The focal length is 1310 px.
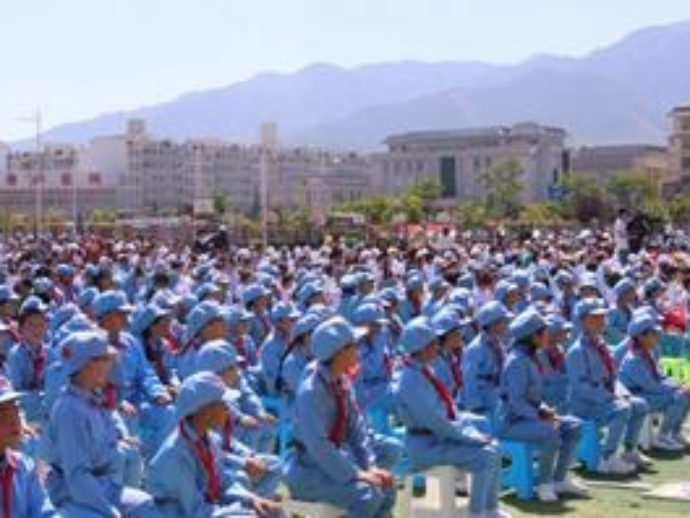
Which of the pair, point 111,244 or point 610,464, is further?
point 111,244

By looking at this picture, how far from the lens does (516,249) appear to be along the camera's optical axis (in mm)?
34118

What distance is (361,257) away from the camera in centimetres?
2992

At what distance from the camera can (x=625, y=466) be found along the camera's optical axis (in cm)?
1190

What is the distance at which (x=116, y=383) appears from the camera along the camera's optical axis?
36.5 ft

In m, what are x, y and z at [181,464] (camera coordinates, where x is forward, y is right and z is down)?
(7.54, -0.93, 1.17)

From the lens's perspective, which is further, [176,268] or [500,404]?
[176,268]

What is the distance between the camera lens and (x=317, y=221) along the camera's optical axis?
7378 centimetres

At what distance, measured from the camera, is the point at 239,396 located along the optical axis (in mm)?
10854

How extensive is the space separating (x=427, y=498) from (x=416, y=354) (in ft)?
3.92

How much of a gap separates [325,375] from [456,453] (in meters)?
1.58

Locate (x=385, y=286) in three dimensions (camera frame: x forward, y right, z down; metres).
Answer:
(19.13, 0.60, 0.40)

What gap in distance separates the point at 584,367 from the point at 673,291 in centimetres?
882

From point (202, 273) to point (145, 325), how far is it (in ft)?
30.9

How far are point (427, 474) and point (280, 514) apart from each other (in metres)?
2.40

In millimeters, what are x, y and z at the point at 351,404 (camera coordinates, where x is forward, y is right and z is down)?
(8801, 46, 975)

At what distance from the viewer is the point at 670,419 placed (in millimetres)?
13004

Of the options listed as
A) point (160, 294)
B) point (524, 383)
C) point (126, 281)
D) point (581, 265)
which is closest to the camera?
point (524, 383)

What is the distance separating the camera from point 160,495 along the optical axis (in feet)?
25.1

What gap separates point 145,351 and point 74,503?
4.36m

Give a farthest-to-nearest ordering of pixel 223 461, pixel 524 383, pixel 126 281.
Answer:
1. pixel 126 281
2. pixel 524 383
3. pixel 223 461

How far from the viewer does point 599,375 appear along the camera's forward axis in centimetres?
1209
